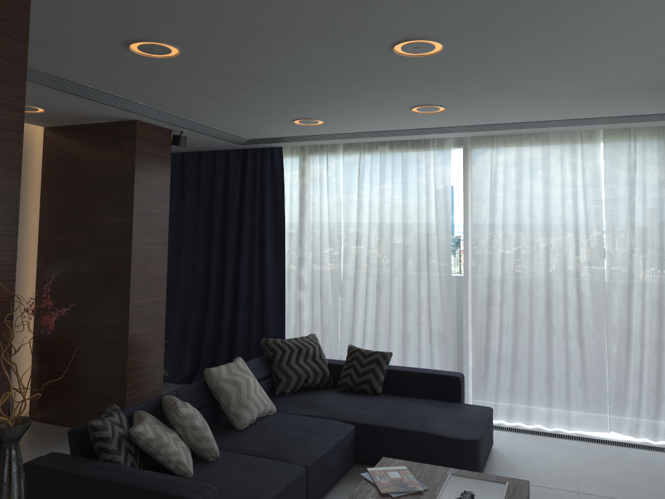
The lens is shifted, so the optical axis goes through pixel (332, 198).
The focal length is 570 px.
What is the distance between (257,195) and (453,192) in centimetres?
205

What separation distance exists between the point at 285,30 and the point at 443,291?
3397 mm

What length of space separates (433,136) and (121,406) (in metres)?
3.51

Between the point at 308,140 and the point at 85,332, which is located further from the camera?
the point at 308,140

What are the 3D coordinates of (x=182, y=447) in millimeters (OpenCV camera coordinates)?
(-810, 1345, 3091)

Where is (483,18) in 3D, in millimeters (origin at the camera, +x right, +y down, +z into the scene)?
(657, -782, 2496)

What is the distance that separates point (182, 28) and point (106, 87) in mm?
1313

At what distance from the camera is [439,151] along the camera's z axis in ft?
18.0

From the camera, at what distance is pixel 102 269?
15.6ft

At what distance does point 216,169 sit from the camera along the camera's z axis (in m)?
6.29

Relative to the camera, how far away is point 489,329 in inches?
201

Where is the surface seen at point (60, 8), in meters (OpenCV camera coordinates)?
(-1.17, -0.81, 2.46)

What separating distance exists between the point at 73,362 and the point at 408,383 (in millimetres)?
2804

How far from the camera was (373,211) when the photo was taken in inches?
225

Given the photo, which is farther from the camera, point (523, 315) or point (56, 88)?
point (523, 315)

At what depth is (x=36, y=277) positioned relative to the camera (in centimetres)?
502

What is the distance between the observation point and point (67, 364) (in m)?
4.82

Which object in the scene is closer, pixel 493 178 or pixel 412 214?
pixel 493 178

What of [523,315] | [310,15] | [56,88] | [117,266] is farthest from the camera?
[523,315]

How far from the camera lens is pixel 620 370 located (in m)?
4.74

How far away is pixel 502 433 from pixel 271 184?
3.22 meters

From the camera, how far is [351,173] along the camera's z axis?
5.80 meters

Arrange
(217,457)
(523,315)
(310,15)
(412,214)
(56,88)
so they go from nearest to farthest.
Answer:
(310,15) → (217,457) → (56,88) → (523,315) → (412,214)
